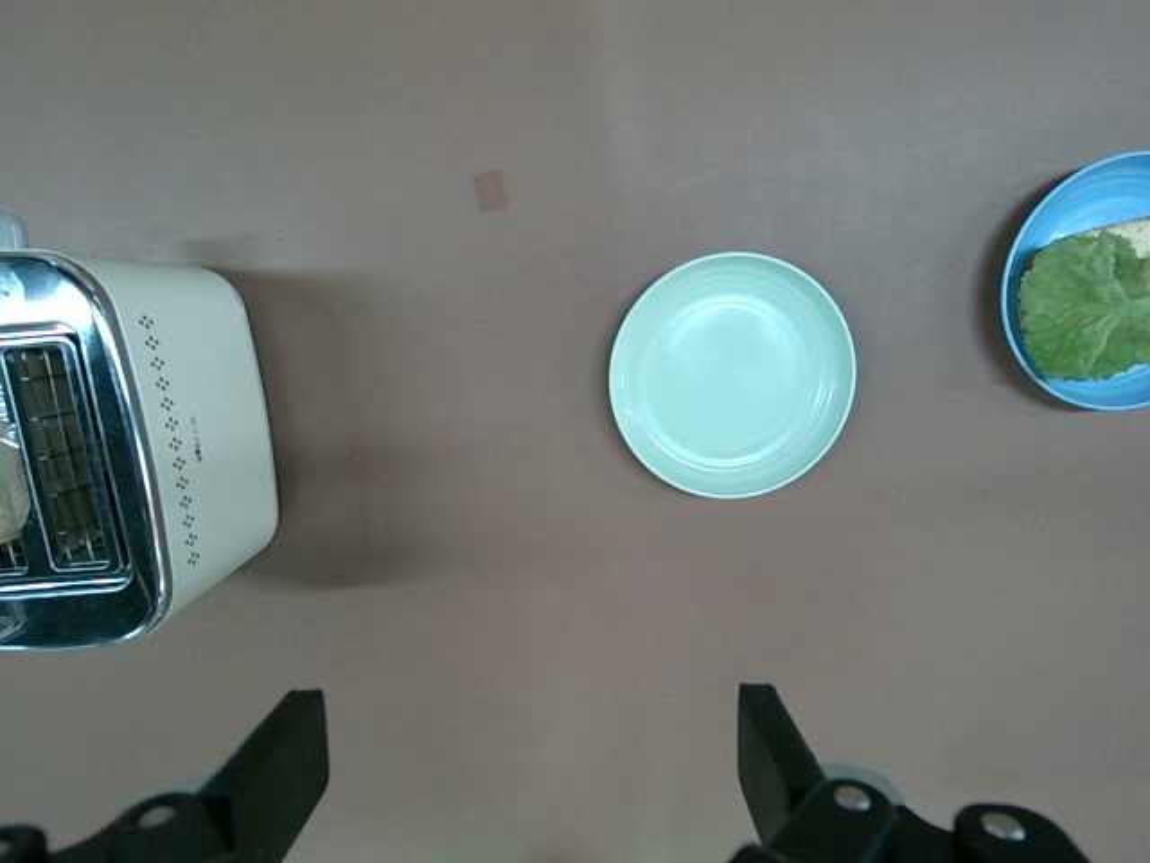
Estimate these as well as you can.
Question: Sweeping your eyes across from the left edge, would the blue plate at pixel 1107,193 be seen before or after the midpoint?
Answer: after

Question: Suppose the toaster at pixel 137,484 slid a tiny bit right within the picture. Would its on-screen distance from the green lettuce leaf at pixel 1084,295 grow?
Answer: no

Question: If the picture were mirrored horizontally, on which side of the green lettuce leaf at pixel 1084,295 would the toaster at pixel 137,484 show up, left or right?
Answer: right

